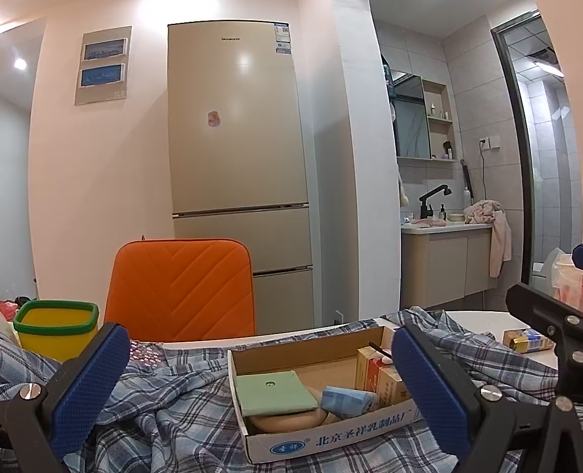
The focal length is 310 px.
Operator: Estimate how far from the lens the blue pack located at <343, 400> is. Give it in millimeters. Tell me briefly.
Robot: In this image, the depth of the blue pack located at <343, 400> is roughly 254 millimeters.
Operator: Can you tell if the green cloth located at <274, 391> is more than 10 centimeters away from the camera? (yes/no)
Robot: yes
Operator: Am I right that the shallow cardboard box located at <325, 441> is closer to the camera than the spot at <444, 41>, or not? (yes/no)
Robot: yes
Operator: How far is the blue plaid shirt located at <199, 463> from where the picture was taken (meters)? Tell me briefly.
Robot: The range from the camera to the blue plaid shirt located at <199, 463> is 0.202 meters.
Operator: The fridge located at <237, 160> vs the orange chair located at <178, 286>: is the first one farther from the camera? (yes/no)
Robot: yes
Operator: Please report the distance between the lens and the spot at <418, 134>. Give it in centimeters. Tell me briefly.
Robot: The spot at <418, 134> sits 191.4 centimeters from the camera.
